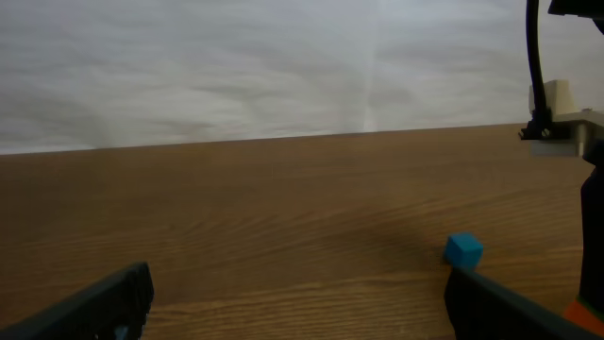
claw tip to the blue cube distance - 294 mm
